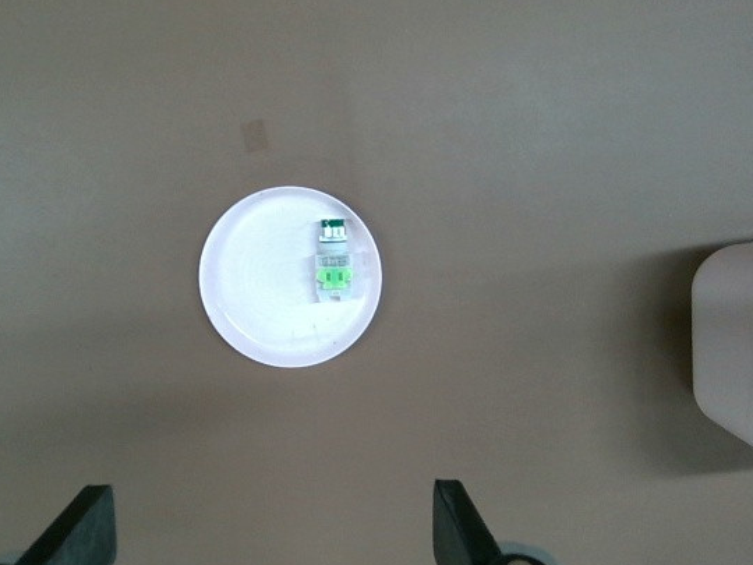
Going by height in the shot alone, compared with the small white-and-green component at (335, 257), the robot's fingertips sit lower.
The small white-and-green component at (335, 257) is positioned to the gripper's right.
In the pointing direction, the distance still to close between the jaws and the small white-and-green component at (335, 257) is 14.7 inches.
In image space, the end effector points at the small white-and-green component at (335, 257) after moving up.
